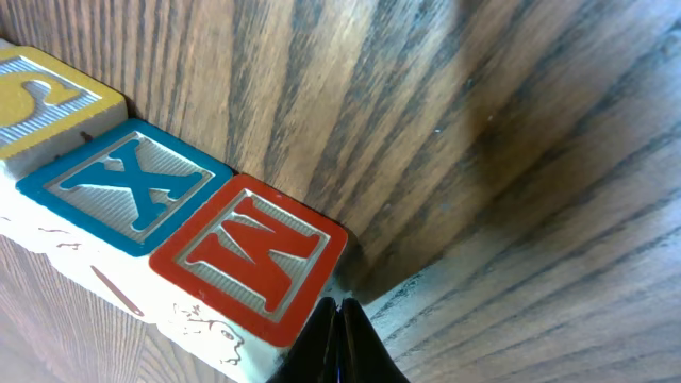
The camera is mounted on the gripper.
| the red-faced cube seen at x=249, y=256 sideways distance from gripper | Left: 17 millimeters. |
